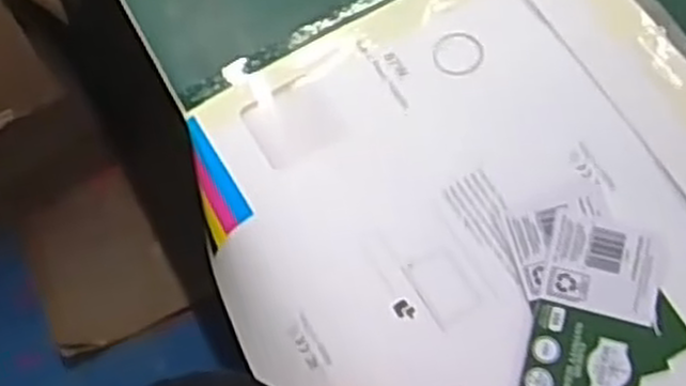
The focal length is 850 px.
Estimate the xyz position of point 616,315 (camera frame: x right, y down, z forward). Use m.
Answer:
(0.169, 0.076, 0.519)

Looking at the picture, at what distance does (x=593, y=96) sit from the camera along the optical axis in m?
0.585

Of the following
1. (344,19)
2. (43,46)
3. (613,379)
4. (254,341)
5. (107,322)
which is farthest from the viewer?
(107,322)

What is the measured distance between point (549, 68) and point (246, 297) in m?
0.263

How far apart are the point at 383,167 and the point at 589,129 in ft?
0.463

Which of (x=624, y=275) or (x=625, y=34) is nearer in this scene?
(x=624, y=275)

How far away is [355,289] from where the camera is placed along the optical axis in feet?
1.785

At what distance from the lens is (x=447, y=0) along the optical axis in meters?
0.626

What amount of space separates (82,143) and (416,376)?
1.014 metres

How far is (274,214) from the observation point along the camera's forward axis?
570 mm

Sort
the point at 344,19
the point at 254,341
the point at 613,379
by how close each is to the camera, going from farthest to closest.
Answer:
the point at 344,19
the point at 254,341
the point at 613,379

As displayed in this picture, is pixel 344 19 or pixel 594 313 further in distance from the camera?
pixel 344 19

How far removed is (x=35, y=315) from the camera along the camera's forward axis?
1.343m

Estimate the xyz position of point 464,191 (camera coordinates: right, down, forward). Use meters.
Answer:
(0.081, -0.001, 0.566)

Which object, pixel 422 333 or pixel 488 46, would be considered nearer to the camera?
pixel 422 333

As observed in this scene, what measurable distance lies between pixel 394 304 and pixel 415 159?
0.340ft

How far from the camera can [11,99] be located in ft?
3.565

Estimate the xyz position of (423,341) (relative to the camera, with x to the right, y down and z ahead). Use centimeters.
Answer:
(5.1, 9.4, 52.8)

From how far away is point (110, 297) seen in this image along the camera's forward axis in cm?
133.1

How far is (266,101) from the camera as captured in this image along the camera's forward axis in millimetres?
604

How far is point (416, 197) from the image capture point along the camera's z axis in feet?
1.864

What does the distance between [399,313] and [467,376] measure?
0.058m

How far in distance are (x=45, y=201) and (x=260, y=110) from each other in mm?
876
